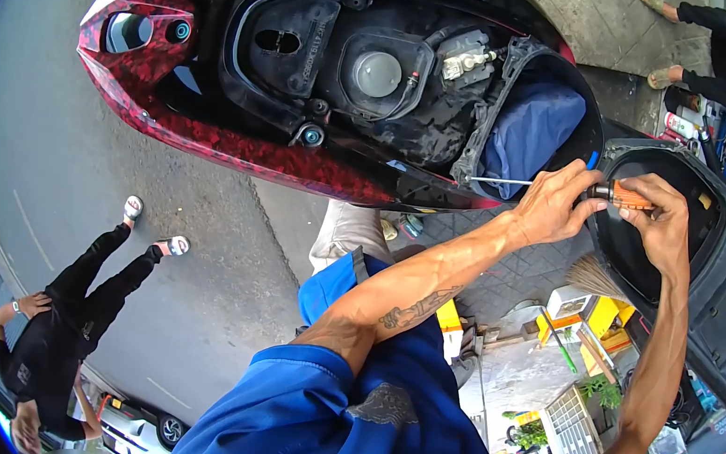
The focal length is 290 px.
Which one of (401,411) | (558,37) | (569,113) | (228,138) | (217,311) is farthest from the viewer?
(217,311)

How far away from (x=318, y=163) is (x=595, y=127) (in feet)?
2.076

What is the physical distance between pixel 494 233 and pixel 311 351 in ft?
0.807

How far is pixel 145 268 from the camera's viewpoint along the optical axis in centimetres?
133.0

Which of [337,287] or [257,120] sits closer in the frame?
[257,120]

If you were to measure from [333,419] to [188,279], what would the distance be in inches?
76.97

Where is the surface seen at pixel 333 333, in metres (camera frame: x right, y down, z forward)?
(-0.030, 0.105, 0.270)

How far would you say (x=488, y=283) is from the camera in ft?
5.377

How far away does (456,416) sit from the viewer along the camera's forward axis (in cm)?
24.9

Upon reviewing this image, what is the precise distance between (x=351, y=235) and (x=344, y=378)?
14.18 inches

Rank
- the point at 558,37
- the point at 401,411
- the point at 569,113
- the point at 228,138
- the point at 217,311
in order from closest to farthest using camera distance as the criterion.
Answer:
1. the point at 401,411
2. the point at 228,138
3. the point at 558,37
4. the point at 569,113
5. the point at 217,311

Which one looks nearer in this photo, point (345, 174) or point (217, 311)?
point (345, 174)

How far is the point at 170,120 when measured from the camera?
0.223 meters

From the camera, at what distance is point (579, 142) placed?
537mm

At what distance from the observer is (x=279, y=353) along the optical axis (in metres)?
0.255

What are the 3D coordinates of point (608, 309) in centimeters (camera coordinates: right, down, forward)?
(165.4, 60.9, 138.7)

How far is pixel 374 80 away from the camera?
308 mm

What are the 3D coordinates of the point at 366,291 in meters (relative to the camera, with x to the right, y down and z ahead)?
(0.004, 0.071, 0.314)

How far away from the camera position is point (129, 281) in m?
1.227

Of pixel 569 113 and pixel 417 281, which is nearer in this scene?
pixel 417 281

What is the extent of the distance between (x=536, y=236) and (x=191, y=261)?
1.903 m

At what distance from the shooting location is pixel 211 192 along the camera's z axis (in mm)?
1378

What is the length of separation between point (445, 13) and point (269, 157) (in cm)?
28.5
